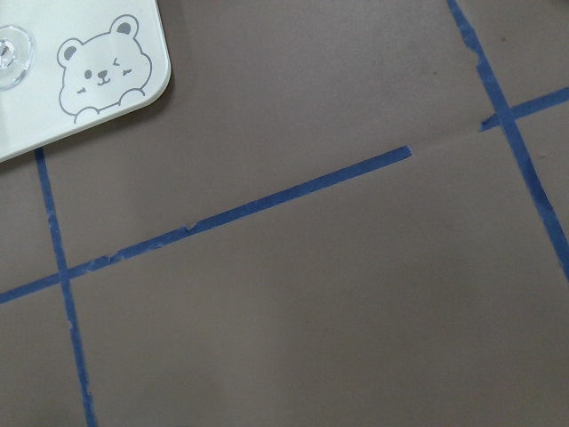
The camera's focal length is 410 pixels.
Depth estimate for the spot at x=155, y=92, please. The camera is 36.8 cm from the spot at x=155, y=92.
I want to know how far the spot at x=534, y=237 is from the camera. About 29.1 cm from the camera.
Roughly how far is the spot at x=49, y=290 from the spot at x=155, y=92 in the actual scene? Close to 20.7 cm.
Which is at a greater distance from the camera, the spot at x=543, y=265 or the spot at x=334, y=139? I'd go with the spot at x=334, y=139.
